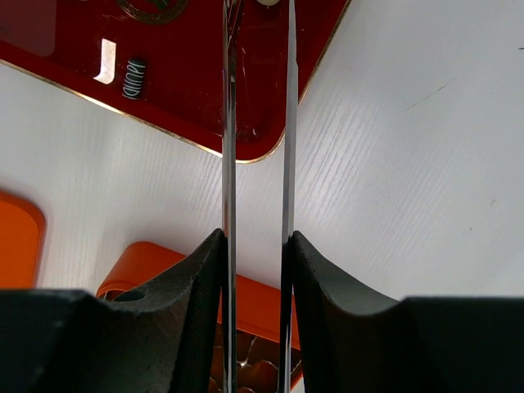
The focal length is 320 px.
**Question:** How far to go forward till I'm level with the orange lid at <22, 221>, in m? Just the number.
**Answer:** 0.072

**Question:** If the end effector travels 0.083 m straight along where it's pointed, does it stop short of the red tray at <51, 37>? (yes/no)
**Answer:** yes

**Question:** Estimate the left/right move needed to align the gripper with the red tray. Give it in m. Just the number. Use signs: + is right.
**Answer:** -0.139

**Question:** Check whether the orange lid at <22, 221> lies right of the TCP. (yes/no)
**Answer:** no

